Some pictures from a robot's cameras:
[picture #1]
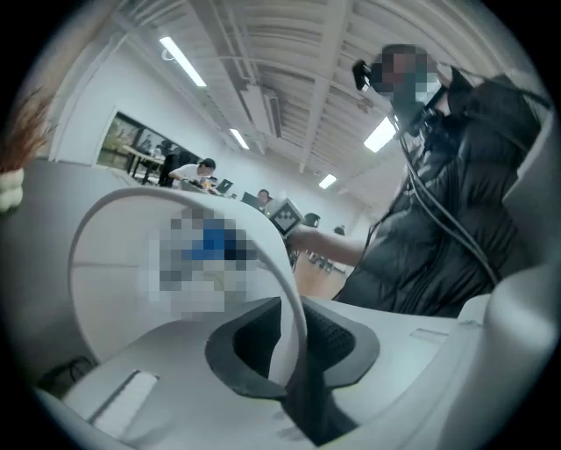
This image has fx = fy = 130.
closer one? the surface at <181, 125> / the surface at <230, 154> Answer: It's the surface at <181, 125>.
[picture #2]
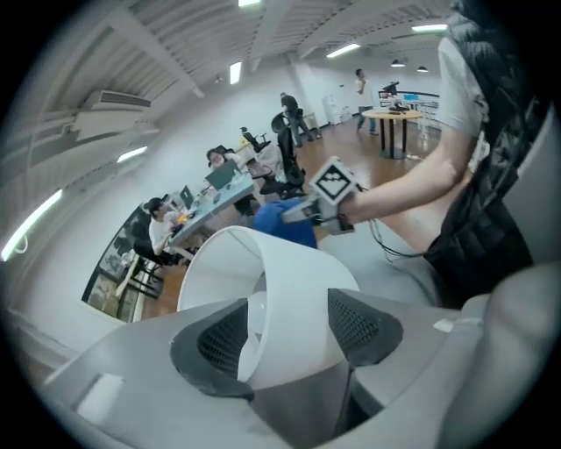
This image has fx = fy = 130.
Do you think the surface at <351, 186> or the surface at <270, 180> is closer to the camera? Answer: The surface at <351, 186>, it seems.
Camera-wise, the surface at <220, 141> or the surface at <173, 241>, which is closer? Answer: The surface at <173, 241> is in front.
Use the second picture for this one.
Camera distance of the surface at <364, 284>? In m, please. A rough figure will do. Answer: 0.4 m or so.
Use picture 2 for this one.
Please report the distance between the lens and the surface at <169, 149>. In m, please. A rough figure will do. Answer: Somewhere near 3.0 m.
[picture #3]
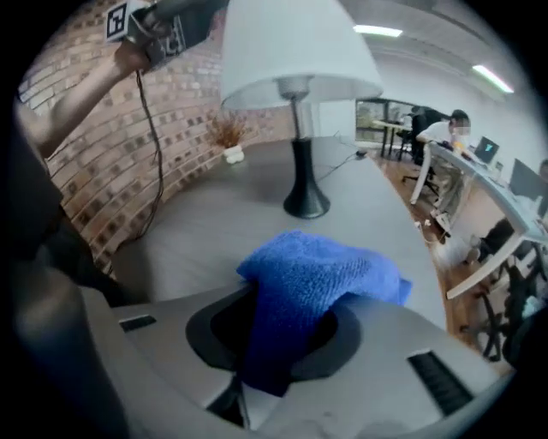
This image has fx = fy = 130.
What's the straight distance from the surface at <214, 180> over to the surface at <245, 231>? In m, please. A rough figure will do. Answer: Around 0.4 m, point to point.
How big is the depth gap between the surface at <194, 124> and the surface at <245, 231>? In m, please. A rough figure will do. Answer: Roughly 0.4 m.
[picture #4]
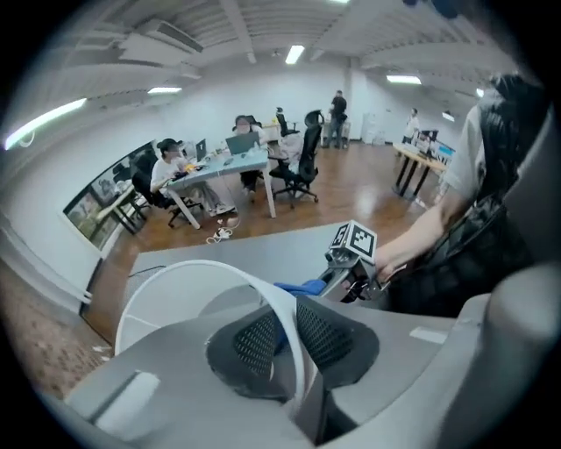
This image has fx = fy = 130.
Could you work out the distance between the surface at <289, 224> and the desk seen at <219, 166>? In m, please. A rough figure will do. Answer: 1.0 m
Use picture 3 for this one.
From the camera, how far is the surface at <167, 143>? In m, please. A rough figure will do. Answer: It's about 0.5 m away.
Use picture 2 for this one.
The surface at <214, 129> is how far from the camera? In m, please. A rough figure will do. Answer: The depth is 3.2 m.
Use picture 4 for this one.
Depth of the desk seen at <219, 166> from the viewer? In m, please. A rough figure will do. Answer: Close to 1.2 m.
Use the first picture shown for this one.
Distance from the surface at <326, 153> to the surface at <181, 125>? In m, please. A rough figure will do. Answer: Around 4.3 m, point to point.
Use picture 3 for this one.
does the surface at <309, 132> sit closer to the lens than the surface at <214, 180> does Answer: no
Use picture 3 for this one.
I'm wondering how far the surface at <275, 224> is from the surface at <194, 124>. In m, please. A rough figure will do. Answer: Roughly 0.9 m in a straight line.
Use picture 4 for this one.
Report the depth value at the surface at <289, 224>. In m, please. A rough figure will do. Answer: About 1.6 m from the camera.
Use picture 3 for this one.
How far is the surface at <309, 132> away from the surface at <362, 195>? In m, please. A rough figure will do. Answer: Roughly 3.9 m in a straight line.
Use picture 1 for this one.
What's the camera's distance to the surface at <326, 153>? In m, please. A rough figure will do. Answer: That's 3.3 m.
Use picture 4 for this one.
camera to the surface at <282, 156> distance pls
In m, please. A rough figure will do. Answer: I'd estimate 1.4 m.
